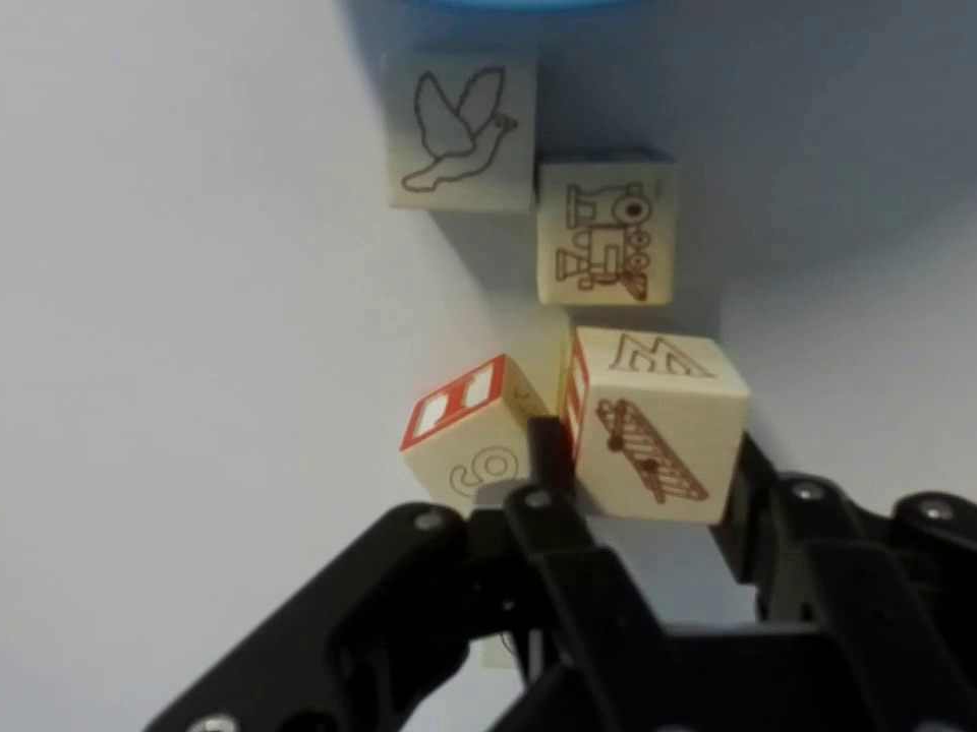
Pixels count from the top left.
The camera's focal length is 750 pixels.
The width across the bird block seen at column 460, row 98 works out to 1.2 in.
